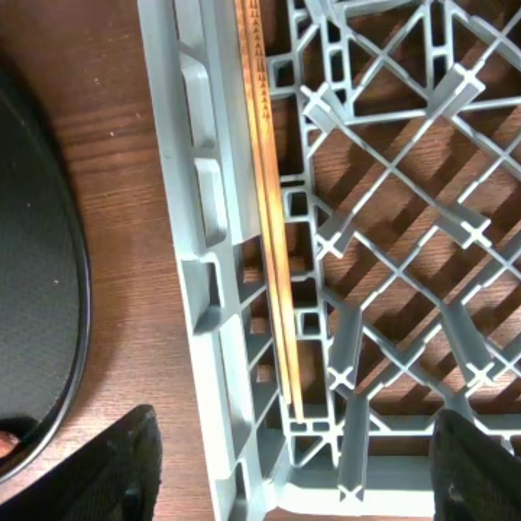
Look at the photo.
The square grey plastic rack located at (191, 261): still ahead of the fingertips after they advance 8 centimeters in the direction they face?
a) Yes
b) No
a
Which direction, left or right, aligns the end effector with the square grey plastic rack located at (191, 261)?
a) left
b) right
a
